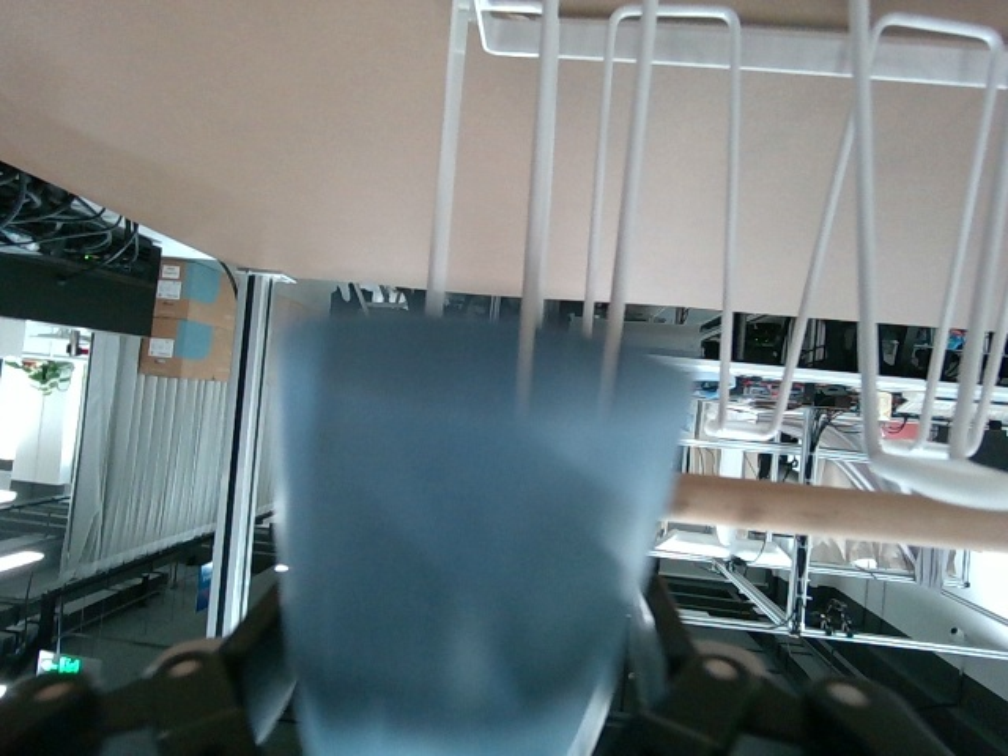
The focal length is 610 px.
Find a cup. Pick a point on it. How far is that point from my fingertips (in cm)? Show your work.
Where the fingertips would meet: at (470, 615), depth ≈ 16.4 cm
Cup: at (474, 537), depth ≈ 9.9 cm
Forward = object depth - fingertip depth = 9.9 - 16.4 = -6.5 cm
Right of the fingertips ≈ 0.5 cm
Down from the fingertips ≈ -3.8 cm
Straight-line distance = sqrt(forward^2 + right^2 + down^2) = sqrt((-6.5)^2 + 0.5^2 + (-3.8)^2) = 7.5 cm
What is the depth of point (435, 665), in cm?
10.5
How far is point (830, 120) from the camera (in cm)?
29.4
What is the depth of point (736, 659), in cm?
11.3
